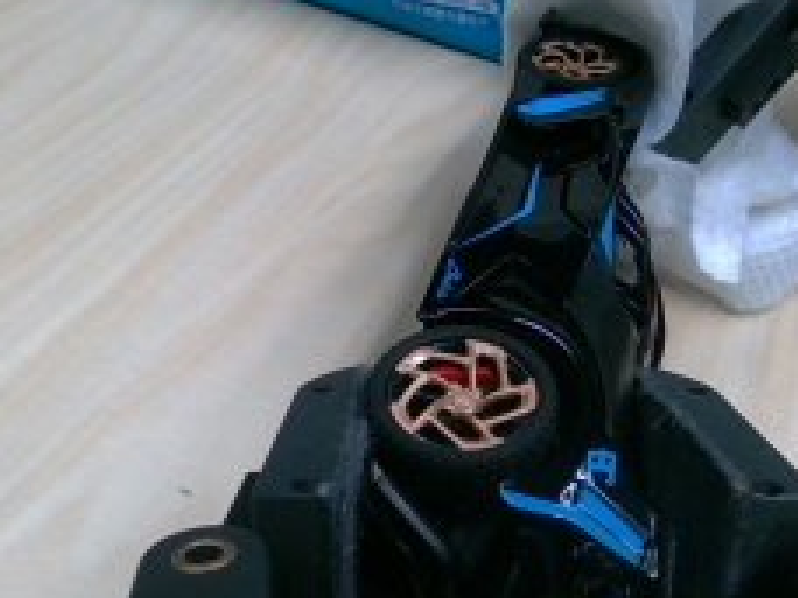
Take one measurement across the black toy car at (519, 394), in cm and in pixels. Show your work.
Actual size ≈ 3.5 cm
Edge pixels: (369, 388), (631, 399)
Size in pixels = √((631 − 369)² + (399 − 388)²) = 262 px
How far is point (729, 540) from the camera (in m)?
0.07
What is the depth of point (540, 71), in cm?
16.2
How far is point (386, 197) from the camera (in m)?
0.22
